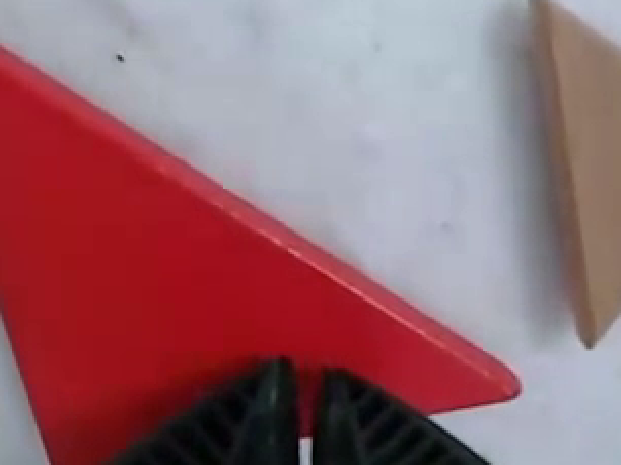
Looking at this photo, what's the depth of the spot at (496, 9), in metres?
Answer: Approximately 0.117 meters.
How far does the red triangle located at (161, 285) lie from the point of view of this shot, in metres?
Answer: Approximately 0.121 meters.
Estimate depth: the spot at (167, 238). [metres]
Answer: Approximately 0.119 meters.
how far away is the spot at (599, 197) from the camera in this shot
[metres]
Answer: Approximately 0.114 meters.
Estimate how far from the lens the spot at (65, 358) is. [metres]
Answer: Approximately 0.125 meters.
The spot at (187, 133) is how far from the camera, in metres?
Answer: Approximately 0.124 meters.
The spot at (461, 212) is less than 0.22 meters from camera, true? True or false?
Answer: True.
